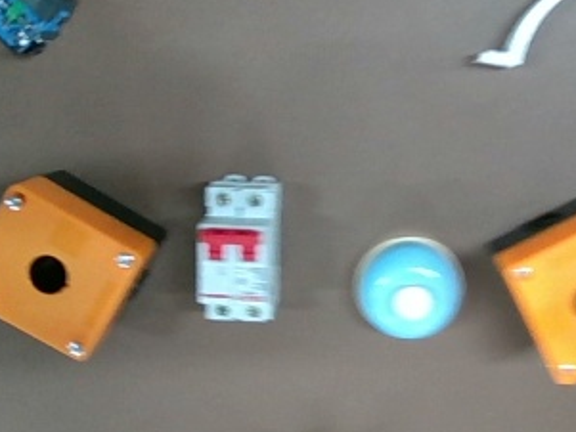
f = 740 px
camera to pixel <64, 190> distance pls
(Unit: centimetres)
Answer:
Roughly 42.9 cm
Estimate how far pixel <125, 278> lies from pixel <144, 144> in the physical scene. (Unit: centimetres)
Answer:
Roughly 9.2 cm
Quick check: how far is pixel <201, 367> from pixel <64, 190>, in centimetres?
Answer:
Roughly 14.2 cm
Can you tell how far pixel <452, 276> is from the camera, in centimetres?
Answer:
Roughly 42.7 cm
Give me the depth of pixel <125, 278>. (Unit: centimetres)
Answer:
Roughly 40.6 cm
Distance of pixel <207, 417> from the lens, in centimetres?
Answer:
Roughly 48.9 cm
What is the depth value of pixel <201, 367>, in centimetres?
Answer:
Roughly 48.3 cm
